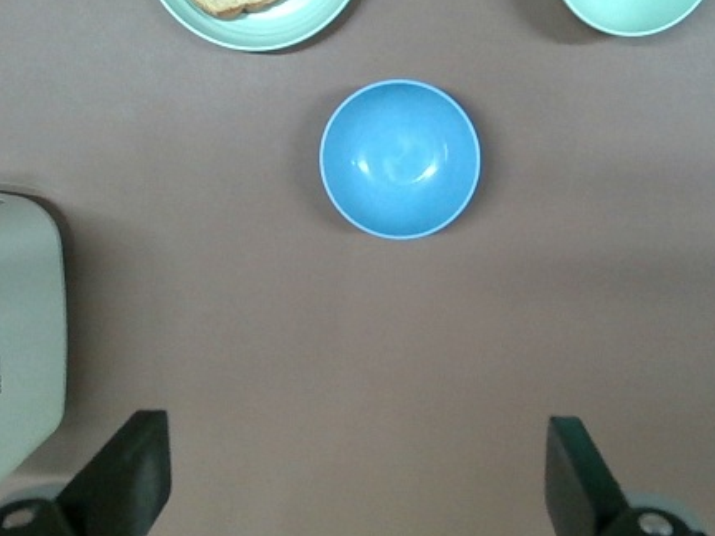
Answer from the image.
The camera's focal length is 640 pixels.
The three-part move needed to put the fingertips on the blue bowl @ x=399, y=144 is 0.010 m right, 0.083 m up and 0.426 m forward.
